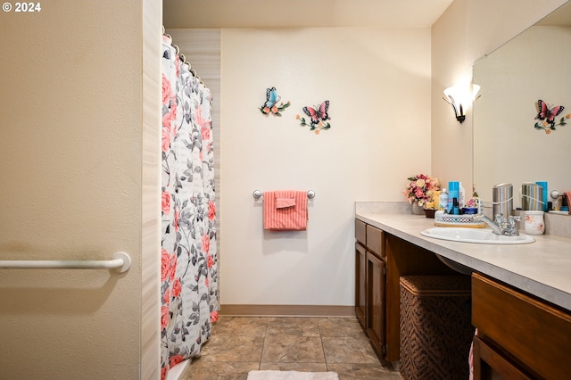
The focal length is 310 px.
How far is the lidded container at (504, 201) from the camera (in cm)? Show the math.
Endpoints: (504, 183), (504, 218)
True size ≈ 17.7 cm
Size in the image = 218 - 183 = 35 px
Distance = focal length × true size / size in the image = 310 × 17.7 / 35 = 156.8 cm
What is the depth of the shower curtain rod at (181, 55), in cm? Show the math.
Endpoints: (163, 27), (202, 84)
True size ≈ 41.3 cm
Size in the image = √((202 - 163)² + (84 - 27)²) = 69 px
Distance = focal length × true size / size in the image = 310 × 41.3 / 69 = 185.6 cm
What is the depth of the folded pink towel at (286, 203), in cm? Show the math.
Endpoints: (275, 203), (295, 203)
True size ≈ 16.2 cm
Size in the image = 295 - 275 = 20 px
Distance = focal length × true size / size in the image = 310 × 16.2 / 20 = 251.1 cm
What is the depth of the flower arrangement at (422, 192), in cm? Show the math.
Endpoints: (407, 179), (440, 188)
True size ≈ 26.2 cm
Size in the image = √((440 - 407)² + (188 - 179)²) = 34 px
Distance = focal length × true size / size in the image = 310 × 26.2 / 34 = 238.9 cm
